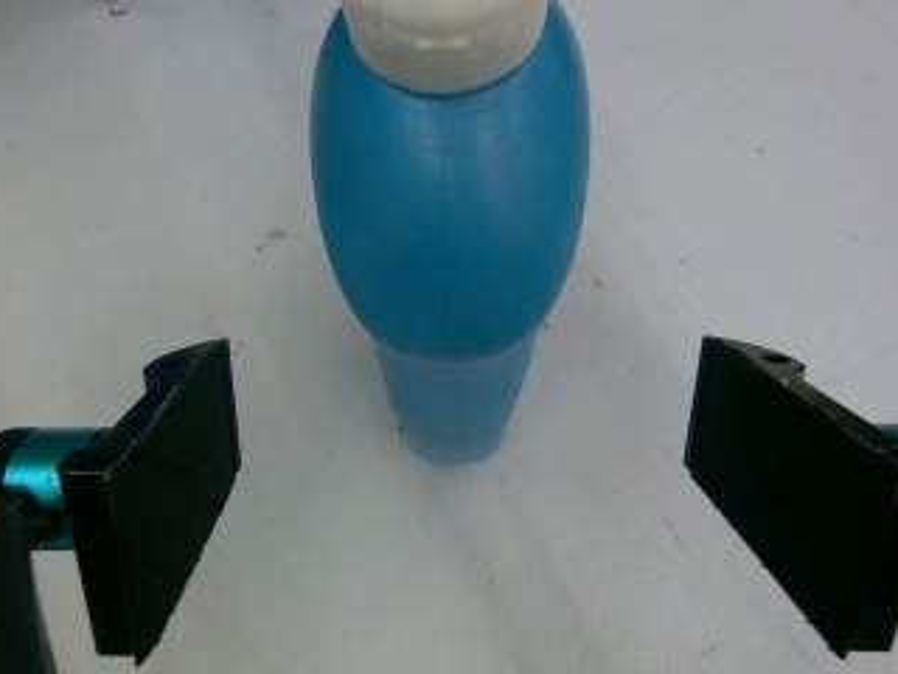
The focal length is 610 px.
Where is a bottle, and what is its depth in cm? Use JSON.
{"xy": [450, 91], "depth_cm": 9.2}
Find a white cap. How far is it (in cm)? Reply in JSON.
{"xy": [436, 46], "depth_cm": 8.7}
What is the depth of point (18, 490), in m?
0.071
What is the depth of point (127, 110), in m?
0.326
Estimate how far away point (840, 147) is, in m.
0.279
